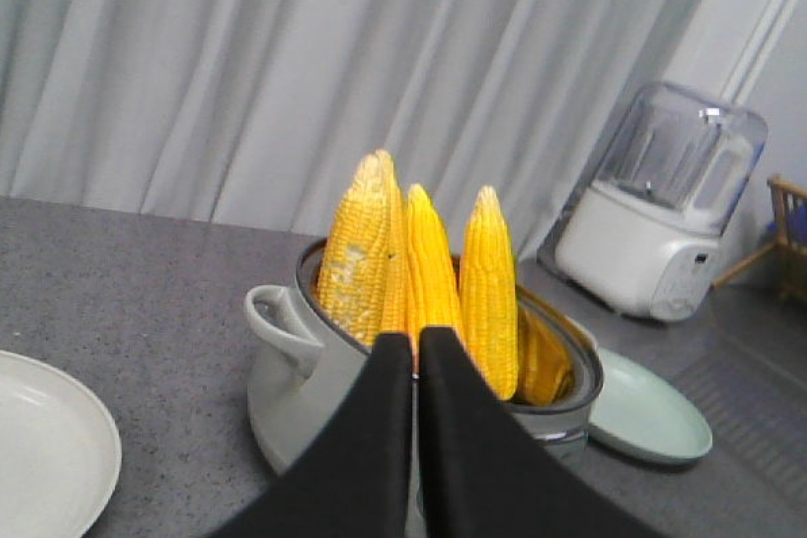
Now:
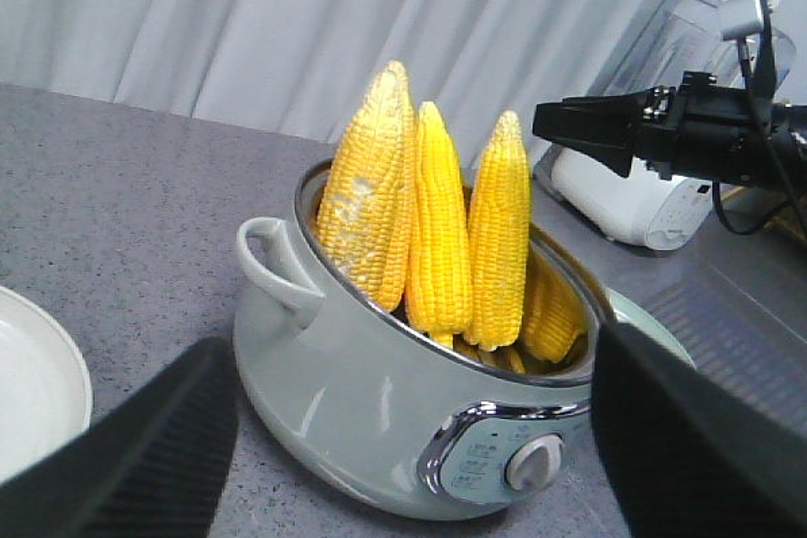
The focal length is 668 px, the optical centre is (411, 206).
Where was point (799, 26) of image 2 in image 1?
[777, 102]
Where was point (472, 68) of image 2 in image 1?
[466, 160]
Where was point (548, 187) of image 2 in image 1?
[552, 268]
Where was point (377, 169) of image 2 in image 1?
[367, 237]
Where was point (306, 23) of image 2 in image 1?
[310, 131]
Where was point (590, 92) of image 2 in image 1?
[581, 176]
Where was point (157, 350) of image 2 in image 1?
[179, 418]
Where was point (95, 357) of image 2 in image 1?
[124, 425]
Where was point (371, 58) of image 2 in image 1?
hidden
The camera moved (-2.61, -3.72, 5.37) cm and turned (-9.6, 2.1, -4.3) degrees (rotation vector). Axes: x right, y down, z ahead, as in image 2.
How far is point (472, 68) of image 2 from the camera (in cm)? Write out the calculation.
In image 1: (466, 160)
Lens distortion: small
Without the rotation = (466, 160) rotated by (9.6, -2.1, 4.3) degrees = (450, 49)
Parallax in x = 450 - 472 = -22 px
Pixels from centre = 450 - 411 = 39 px
Depth = (focal length * move right - pixels from centre * move ahead) / parallax = (668 * (-2.61) - 39 * 5.37) / (-22) = (-1743.48 - 209.43) / (-22) = -1952.91 / (-22) = 88.8 cm
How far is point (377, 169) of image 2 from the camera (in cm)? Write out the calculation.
In image 1: (367, 237)
Lens distortion: small
Without the rotation = (367, 237) rotated by (9.6, -2.1, 4.3) degrees = (344, 120)
Parallax in y = 120 - 169 = -49 px
Pixels from centre = 120 - 206 = -86 px
Depth = (focal length * move down - pixels from centre * move ahead) / parallax = (668 * (-3.72) - (-86) * 5.37) / (-49) = (-2484.96 - (-461.82)) / (-49) = -2023.14 / (-49) = 41.3 cm
